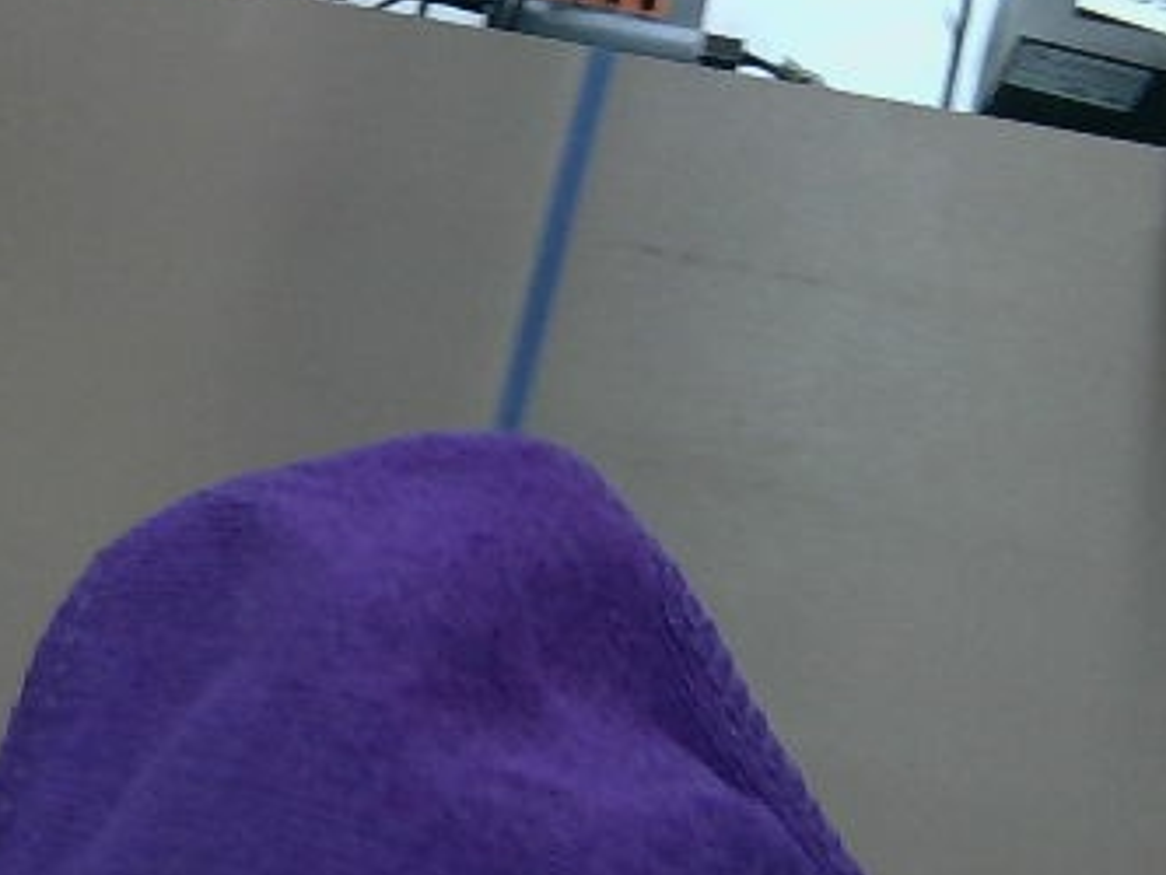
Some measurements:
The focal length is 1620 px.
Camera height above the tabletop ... 53 cm
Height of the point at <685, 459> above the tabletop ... 0 cm
